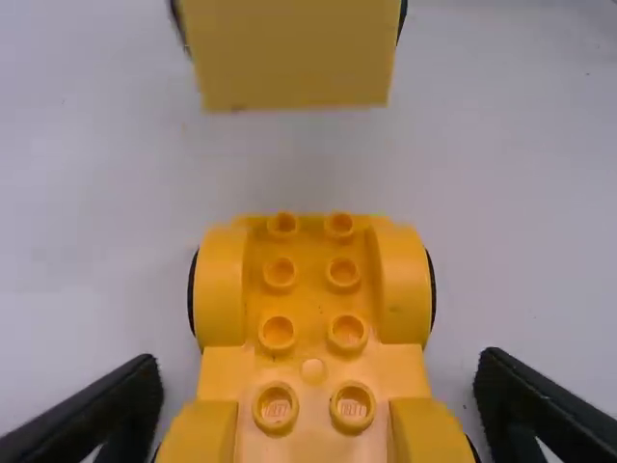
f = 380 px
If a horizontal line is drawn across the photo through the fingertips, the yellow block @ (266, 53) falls above it.
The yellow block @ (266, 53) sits 73 millimetres from the gripper's fingertips.
